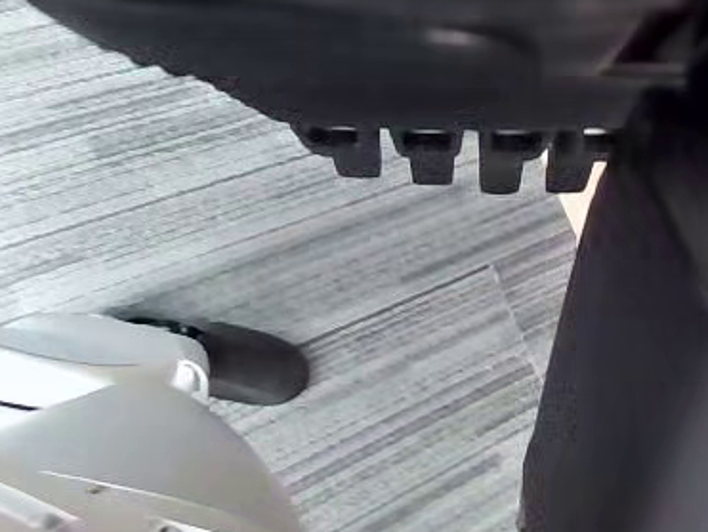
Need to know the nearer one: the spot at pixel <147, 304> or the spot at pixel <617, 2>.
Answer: spot at pixel <617, 2>
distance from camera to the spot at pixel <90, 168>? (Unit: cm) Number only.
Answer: 59.2
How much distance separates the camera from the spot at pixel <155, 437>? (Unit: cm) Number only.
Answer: 19.7
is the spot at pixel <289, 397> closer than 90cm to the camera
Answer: Yes.
